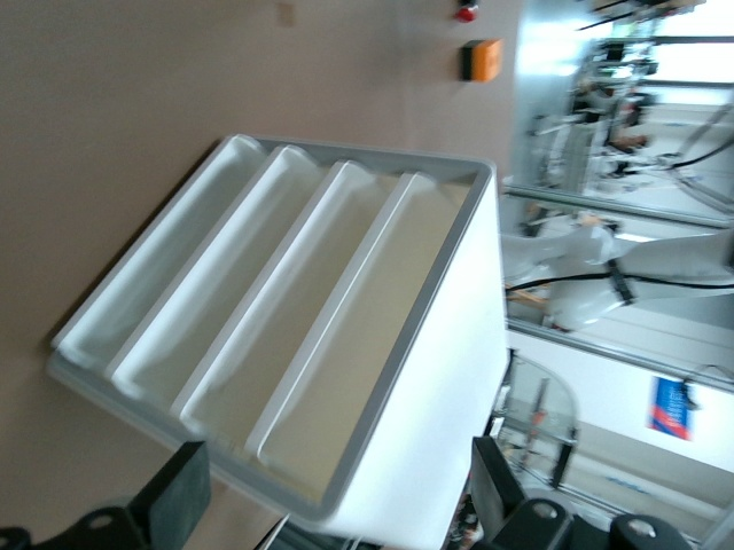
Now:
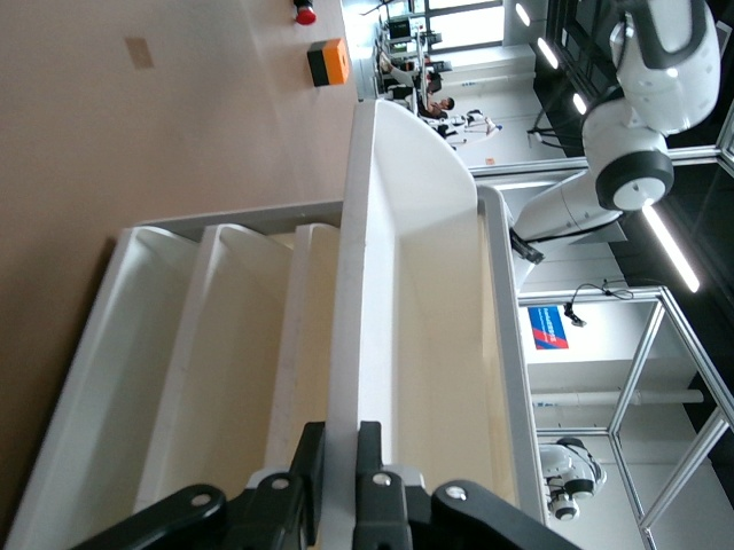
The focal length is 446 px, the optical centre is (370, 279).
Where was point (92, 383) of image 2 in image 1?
[168, 228]
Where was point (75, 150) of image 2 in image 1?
[211, 72]
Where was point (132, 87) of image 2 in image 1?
[270, 38]
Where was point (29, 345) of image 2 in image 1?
[139, 187]
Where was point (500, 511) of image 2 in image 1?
on the gripper
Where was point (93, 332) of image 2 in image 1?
[180, 196]
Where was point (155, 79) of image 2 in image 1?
[291, 37]
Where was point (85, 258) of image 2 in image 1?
[194, 147]
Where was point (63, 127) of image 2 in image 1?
[207, 54]
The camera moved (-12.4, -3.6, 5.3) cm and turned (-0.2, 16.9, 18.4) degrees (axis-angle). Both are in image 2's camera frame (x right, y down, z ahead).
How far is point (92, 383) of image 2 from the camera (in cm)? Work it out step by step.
In image 1: (168, 228)
Lens distortion: small
With the camera's turn undone = (168, 228) rotated by (0.2, -16.9, -18.4) degrees = (-27, 320)
Shift in x = -27 − 92 = -119 px
Pixels from centre = -27 − 370 = -397 px
Depth = (focal length × move right − pixels from centre × move ahead) / shift = (446 × (-12.4) − (-397) × 5.3) / (-119) = (-5530.4 − (-2104.1)) / (-119) = -3426.3 / (-119) = 28.8 cm
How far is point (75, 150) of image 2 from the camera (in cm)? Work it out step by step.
In image 1: (211, 72)
Lens distortion: small
With the camera's turn undone = (211, 72) rotated by (0.2, -16.9, -18.4) degrees = (-34, 126)
Shift in x = -34 − 75 = -109 px
Pixels from centre = -34 − 370 = -404 px
Depth = (focal length × move right − pixels from centre × move ahead) / shift = (446 × (-12.4) − (-404) × 5.3) / (-109) = (-5530.4 − (-2141.2)) / (-109) = -3389.2 / (-109) = 31.1 cm
